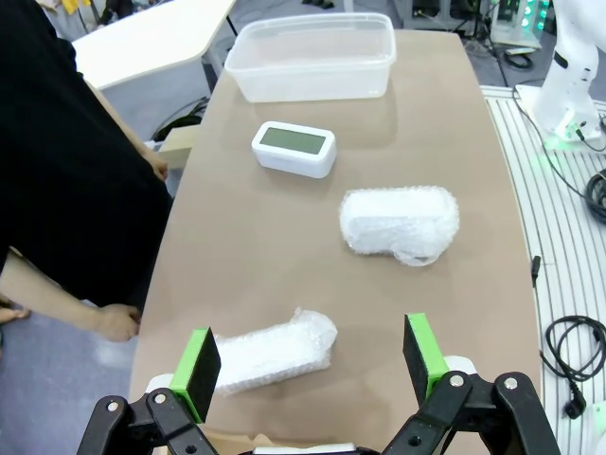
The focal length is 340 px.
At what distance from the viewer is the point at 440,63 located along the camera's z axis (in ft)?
2.220

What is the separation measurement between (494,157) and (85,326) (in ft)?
2.720

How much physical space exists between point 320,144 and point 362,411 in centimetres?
40.4

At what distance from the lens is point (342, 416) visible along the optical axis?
0.396 m

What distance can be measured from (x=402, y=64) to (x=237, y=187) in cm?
45.8

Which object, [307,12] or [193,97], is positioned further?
[307,12]

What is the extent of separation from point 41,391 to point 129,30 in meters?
1.966

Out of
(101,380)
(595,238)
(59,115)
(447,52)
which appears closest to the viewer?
(59,115)

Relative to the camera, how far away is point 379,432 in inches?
14.86

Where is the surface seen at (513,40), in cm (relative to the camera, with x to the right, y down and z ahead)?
(152.3, -141.3, 191.2)

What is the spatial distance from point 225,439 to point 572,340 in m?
0.609

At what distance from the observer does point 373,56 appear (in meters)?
0.712

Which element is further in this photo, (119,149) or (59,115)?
(119,149)

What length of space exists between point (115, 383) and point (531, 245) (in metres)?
1.779

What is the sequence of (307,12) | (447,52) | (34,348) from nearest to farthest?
(447,52) → (34,348) → (307,12)

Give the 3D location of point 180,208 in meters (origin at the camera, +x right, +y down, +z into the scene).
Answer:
(-0.225, -0.045, 0.589)

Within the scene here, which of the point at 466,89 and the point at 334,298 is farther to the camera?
the point at 466,89

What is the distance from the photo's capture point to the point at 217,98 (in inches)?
28.49

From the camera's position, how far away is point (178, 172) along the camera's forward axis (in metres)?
1.763

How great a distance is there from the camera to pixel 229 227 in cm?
55.3

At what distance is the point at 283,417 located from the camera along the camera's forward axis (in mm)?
405

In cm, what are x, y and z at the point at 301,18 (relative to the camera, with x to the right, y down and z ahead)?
(-1.0, -47.8, 66.4)

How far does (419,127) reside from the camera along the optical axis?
1.948 feet
